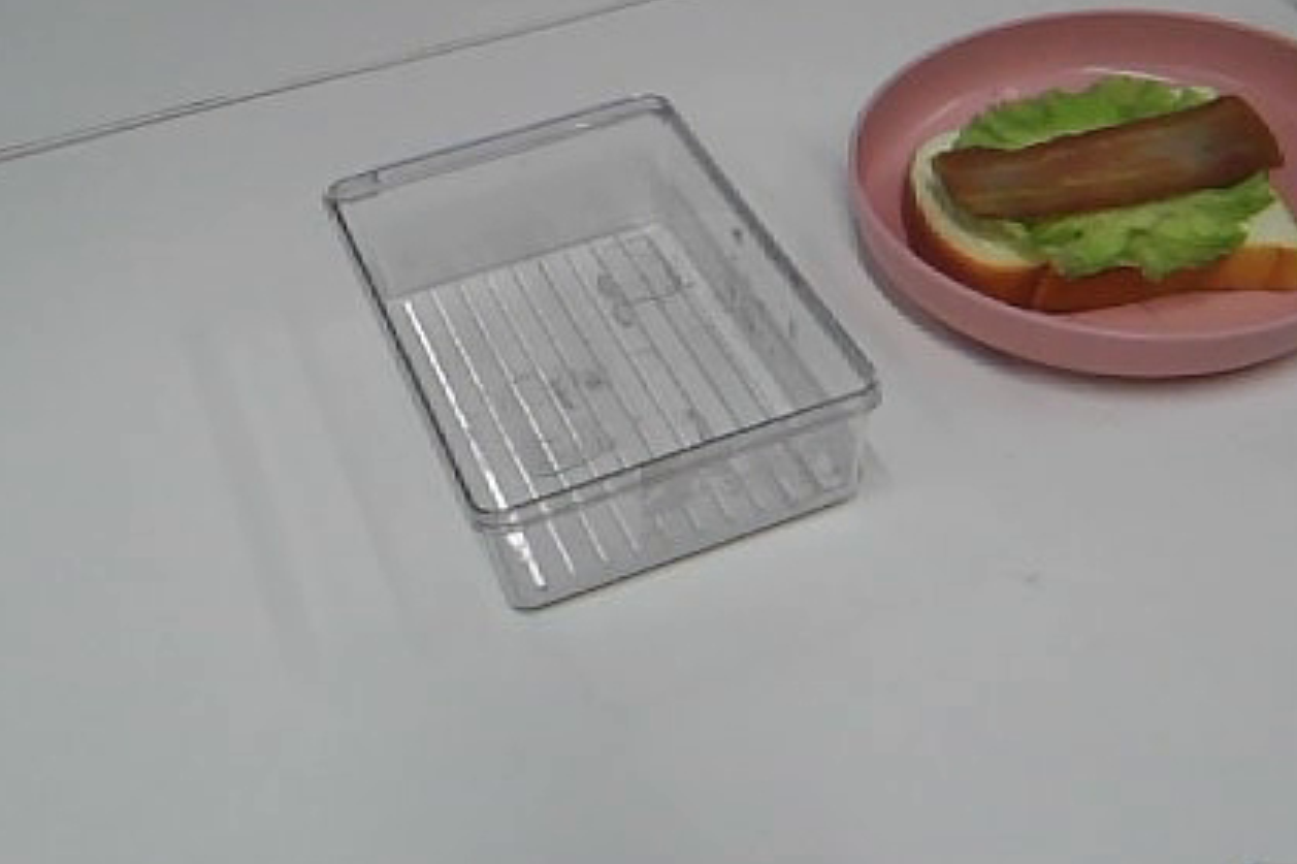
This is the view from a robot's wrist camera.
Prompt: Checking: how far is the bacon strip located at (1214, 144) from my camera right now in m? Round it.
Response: 0.56

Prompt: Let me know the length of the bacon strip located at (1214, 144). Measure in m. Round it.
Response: 0.12

